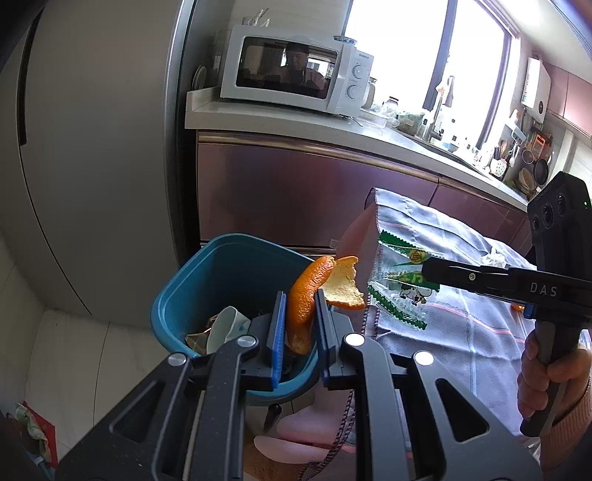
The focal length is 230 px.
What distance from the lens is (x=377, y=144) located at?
52.3 cm

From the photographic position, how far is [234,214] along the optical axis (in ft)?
1.937

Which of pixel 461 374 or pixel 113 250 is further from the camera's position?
pixel 113 250

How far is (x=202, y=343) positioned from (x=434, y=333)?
0.307 metres

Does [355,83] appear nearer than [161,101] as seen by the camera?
No

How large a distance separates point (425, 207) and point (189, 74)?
60.2 cm

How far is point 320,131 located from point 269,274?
0.345 m

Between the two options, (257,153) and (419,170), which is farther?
(419,170)

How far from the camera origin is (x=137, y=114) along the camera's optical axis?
11.62 inches

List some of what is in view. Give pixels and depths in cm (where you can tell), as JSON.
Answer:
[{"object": "white cup", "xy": [225, 325], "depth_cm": 29.9}, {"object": "grey fridge", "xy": [96, 148]}, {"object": "blue trash bin", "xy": [177, 292], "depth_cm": 24.7}, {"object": "white microwave", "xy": [292, 74], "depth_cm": 54.3}, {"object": "clear green-and-white snack wrapper", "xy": [401, 281]}, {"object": "grey checked cloth", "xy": [456, 256]}]

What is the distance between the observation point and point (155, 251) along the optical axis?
505 millimetres

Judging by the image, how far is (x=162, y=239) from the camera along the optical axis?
1.596 ft

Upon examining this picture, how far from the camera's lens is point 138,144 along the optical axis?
1.095 feet

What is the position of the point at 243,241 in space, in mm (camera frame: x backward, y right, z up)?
(-328, -82, -4)

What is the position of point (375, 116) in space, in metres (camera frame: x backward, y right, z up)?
(-0.710, 0.278, 0.444)

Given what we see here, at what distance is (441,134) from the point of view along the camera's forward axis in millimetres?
1055

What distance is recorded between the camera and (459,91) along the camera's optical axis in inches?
40.53

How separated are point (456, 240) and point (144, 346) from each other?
106.1 centimetres
